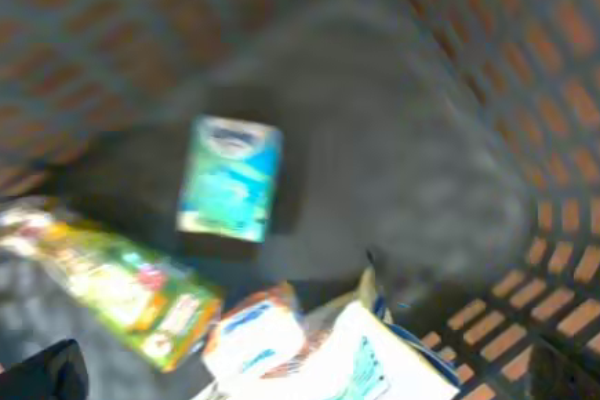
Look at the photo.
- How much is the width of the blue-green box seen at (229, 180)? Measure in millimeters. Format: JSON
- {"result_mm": 67}
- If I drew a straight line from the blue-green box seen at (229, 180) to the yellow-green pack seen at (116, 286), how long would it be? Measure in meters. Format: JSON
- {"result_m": 0.102}
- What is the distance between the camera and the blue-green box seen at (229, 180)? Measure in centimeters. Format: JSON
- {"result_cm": 31.5}
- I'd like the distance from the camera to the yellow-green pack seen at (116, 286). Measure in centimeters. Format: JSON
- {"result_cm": 28.9}
